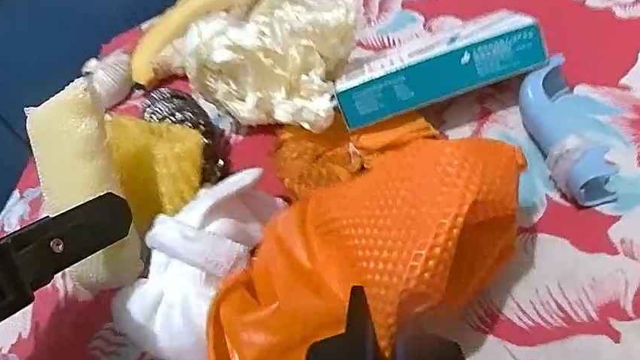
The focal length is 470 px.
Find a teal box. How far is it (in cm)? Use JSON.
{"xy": [438, 78], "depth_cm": 18.4}
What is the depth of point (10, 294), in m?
0.094
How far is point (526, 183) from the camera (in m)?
0.173
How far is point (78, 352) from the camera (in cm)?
19.2
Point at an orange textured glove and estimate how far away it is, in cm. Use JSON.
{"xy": [386, 241], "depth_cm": 11.8}
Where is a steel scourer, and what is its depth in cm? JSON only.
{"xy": [173, 111], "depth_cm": 22.3}
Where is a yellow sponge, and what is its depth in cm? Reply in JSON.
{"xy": [163, 164], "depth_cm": 18.6}
